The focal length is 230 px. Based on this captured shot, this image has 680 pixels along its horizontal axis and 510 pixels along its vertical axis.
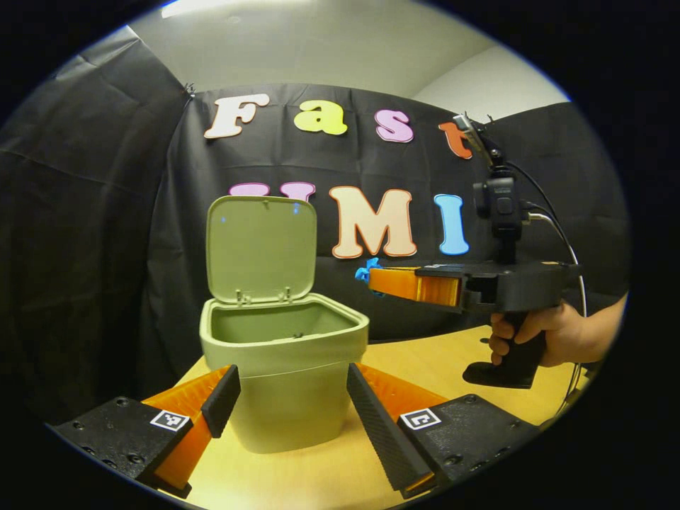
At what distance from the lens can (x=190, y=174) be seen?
684 millimetres

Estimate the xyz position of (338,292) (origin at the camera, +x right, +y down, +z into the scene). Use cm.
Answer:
(-0.1, 15.0, 78.7)

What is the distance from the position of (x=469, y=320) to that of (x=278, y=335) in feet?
2.898

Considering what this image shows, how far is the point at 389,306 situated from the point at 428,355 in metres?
0.277

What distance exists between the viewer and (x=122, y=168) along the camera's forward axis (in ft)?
1.328

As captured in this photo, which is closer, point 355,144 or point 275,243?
point 275,243

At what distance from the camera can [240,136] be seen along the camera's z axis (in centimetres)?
72.3

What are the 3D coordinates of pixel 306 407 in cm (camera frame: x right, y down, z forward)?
(-3.1, 22.9, 22.9)

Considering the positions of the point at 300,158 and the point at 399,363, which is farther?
the point at 300,158

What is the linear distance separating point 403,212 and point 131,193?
100.8cm

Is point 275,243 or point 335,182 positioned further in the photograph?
point 335,182

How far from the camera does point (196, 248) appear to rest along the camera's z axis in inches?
27.85

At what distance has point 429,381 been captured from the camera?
455 mm

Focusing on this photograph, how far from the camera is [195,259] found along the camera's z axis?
0.709 meters

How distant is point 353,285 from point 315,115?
0.817 metres

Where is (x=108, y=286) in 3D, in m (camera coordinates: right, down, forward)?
(-0.694, 0.113, 0.399)

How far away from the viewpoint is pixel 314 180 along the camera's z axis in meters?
0.777

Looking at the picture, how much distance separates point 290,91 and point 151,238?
983mm

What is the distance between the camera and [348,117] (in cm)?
82.0

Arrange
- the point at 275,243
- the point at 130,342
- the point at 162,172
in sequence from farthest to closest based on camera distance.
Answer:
1. the point at 162,172
2. the point at 130,342
3. the point at 275,243

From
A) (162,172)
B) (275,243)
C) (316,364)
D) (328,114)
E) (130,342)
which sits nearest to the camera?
(316,364)

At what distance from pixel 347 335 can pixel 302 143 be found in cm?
81.9

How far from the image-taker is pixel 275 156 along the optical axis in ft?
2.462
